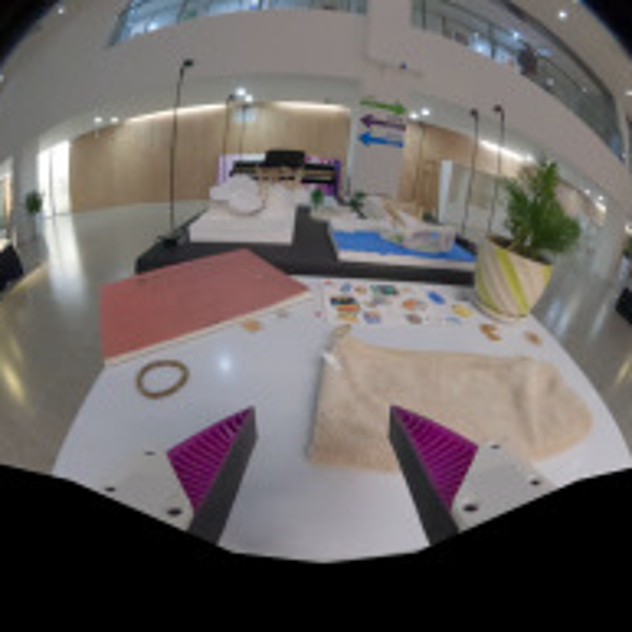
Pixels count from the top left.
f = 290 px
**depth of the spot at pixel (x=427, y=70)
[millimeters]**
2309 mm.

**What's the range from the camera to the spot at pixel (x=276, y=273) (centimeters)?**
57 cm.

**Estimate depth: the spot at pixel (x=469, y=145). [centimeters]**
443 cm.

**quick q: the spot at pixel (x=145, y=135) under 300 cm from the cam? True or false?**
False.

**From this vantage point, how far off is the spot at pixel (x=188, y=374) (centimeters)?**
33 cm.

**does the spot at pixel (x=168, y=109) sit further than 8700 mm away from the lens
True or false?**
False.

